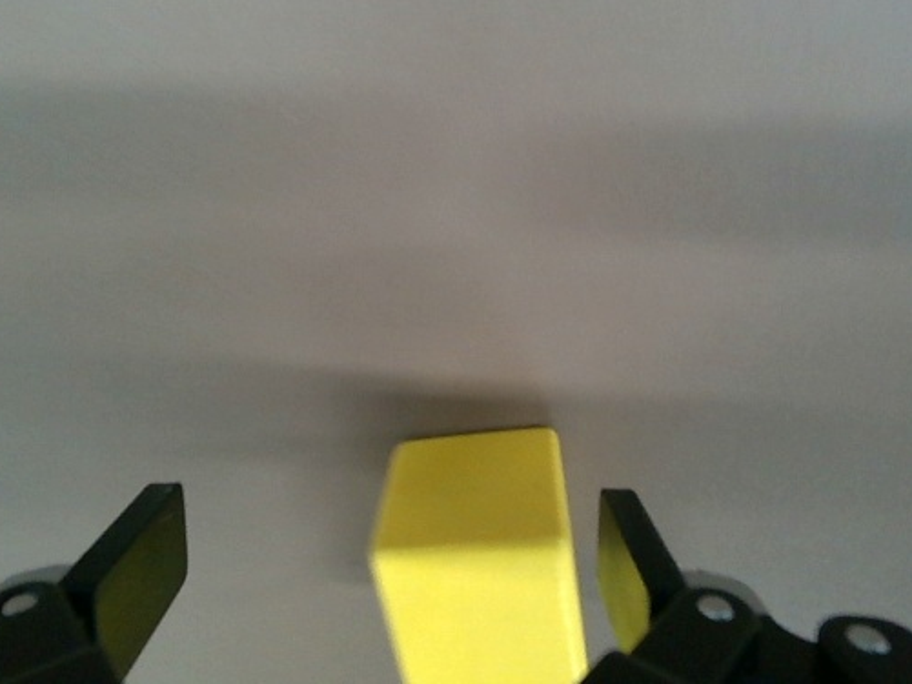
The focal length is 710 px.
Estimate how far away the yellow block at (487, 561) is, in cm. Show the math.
Physical span: about 5.0 cm
Edge pixels: (373, 574), (573, 552)
Span in the image = sqrt((573 - 373)^2 + (574 - 552)^2) = 201 px
Depth = focal length * physical span / span in the image = 710 * 5.0 / 201 = 17.7 cm
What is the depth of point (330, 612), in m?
0.245
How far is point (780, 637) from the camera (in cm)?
10.4
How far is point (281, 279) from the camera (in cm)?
20.5
